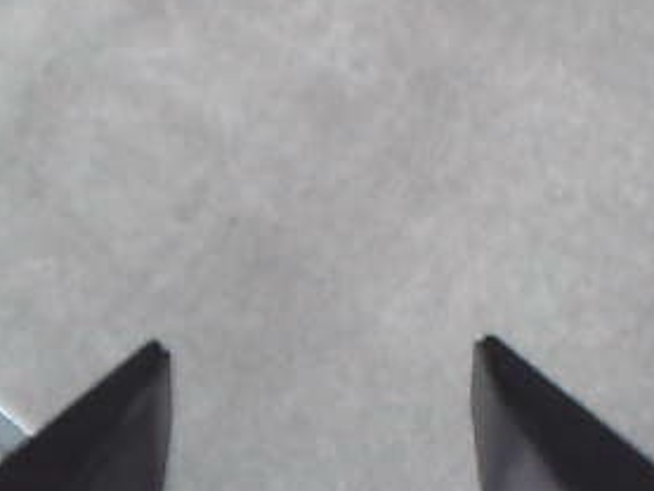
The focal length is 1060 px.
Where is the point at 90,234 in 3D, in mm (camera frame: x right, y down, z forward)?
(-77, -4, 346)

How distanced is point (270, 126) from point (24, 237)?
0.298ft

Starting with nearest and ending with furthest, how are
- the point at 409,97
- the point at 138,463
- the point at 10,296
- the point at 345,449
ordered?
the point at 138,463, the point at 345,449, the point at 409,97, the point at 10,296

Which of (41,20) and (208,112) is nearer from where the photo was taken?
(208,112)

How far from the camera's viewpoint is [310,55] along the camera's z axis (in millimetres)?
340

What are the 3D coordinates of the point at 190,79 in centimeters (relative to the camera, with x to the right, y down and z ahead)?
(-4.6, -5.5, 35.1)

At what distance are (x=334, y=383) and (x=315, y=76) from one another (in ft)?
0.319

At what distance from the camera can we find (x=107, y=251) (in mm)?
342

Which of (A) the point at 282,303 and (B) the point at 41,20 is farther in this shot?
(B) the point at 41,20

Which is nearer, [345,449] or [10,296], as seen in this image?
[345,449]

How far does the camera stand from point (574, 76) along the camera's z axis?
1.022 ft

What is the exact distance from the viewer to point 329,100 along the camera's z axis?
33.3 centimetres

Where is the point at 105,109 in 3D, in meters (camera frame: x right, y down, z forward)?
(-0.076, -0.046, 0.358)

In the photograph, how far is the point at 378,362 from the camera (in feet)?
1.002

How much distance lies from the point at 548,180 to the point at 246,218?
3.65 inches

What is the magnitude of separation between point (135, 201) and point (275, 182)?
4.8cm

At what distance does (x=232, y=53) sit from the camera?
349mm

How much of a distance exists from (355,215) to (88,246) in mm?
90

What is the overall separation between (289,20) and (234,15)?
0.020 meters

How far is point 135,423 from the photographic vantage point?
4.14 inches

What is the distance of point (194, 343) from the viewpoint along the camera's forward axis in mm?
324

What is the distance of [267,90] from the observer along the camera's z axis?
0.341 m

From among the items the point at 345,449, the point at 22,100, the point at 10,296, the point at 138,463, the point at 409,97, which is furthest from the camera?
the point at 22,100
